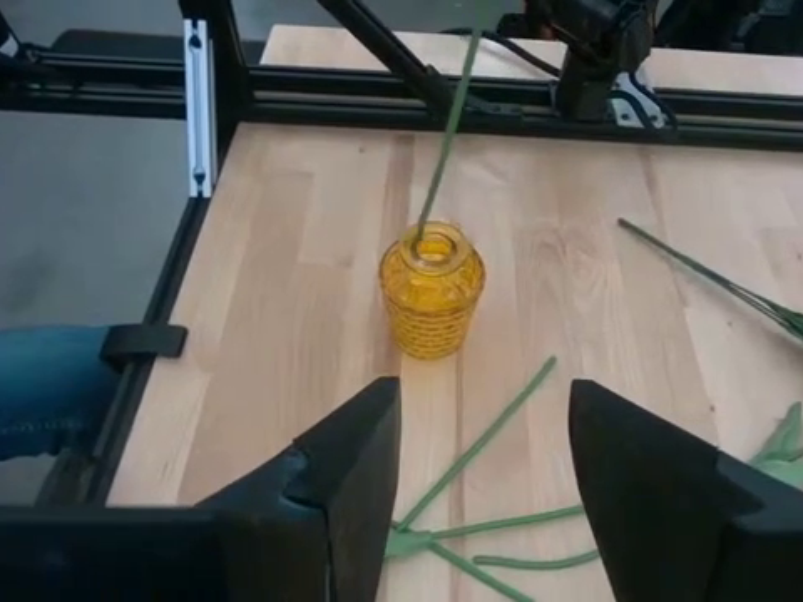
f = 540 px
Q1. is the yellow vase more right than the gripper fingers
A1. No.

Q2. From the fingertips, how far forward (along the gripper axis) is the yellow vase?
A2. 23.6 cm.

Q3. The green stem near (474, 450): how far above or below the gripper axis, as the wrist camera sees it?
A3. 17.2 cm down.

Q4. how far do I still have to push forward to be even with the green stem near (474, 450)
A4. 22.0 cm.

